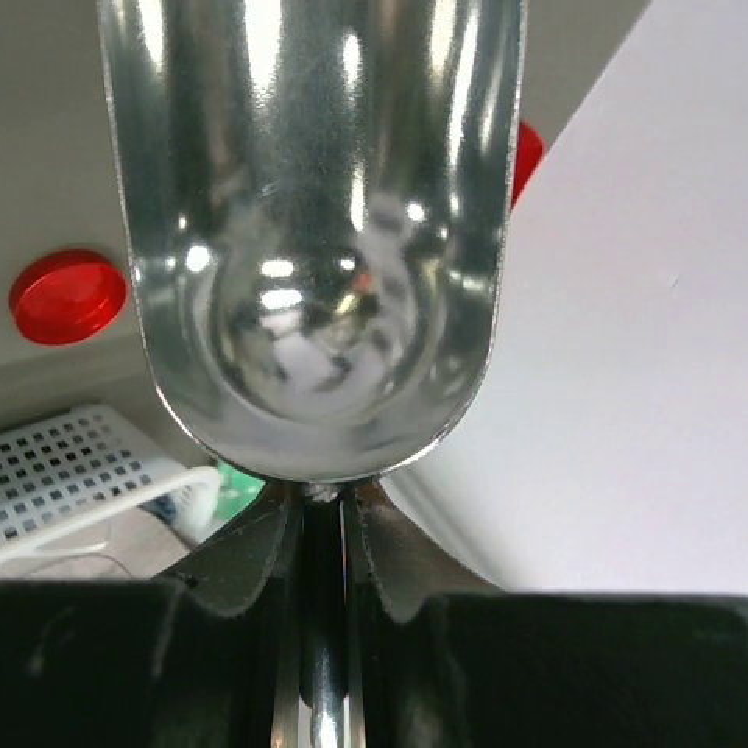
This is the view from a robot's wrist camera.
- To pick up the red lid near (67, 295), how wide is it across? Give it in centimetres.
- 6.3 centimetres
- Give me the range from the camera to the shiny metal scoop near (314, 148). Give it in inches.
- 3.7 inches
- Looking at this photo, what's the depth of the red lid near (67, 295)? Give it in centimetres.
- 35.4 centimetres
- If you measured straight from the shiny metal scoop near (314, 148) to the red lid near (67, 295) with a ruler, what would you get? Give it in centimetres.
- 30.2 centimetres
